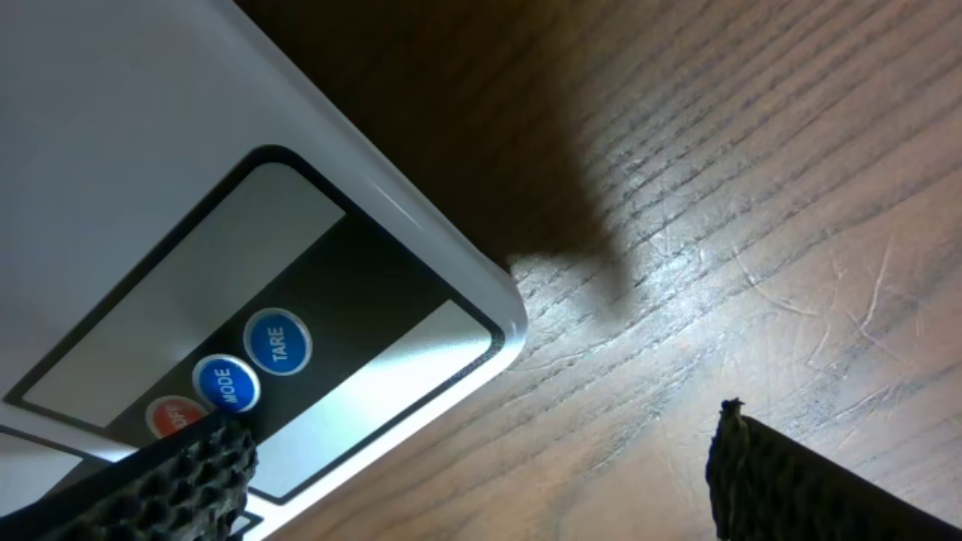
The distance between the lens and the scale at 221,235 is 3 inches.
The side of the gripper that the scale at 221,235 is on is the left.
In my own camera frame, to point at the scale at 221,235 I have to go up.
